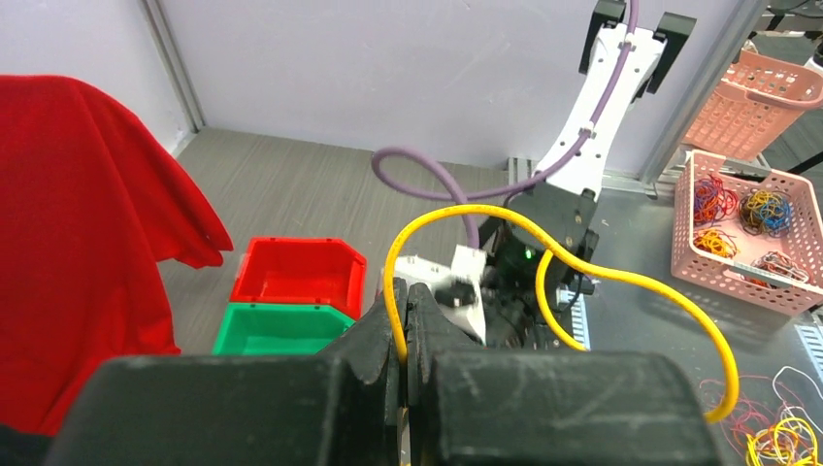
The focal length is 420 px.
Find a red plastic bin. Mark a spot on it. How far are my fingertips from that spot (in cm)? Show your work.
Where the fingertips would meet: at (404, 285), depth ≈ 14.9 cm
Red plastic bin: at (298, 271), depth ≈ 69.3 cm
Forward = object depth - fingertip depth = 69.3 - 14.9 = 54.4 cm
Right of the fingertips ≈ -18.4 cm
Down from the fingertips ≈ 4.1 cm
Straight-line distance = √(forward² + right² + down²) = √(54.4² + (-18.4)² + 4.1²) = 57.6 cm
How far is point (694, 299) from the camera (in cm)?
70.2
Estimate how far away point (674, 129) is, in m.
0.805
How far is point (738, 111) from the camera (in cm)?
86.9
